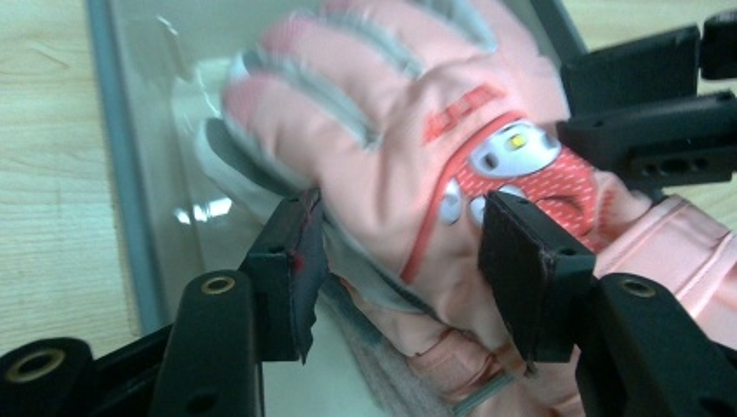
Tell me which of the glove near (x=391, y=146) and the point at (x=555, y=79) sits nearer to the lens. glove near (x=391, y=146)
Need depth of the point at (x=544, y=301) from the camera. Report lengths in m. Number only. 0.069
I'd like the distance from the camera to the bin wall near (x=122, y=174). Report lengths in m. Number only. 0.103
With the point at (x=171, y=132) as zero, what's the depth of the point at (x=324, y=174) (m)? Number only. -0.089
